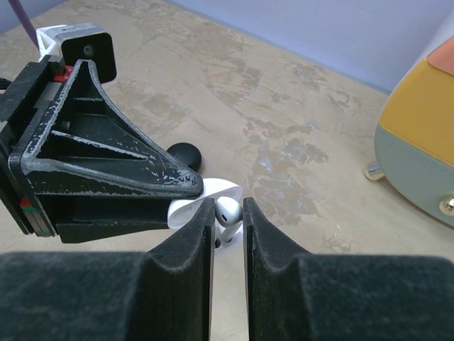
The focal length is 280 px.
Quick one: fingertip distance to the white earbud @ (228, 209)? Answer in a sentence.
The gap from the gripper tips to the white earbud @ (228, 209) is around 0.008 m.
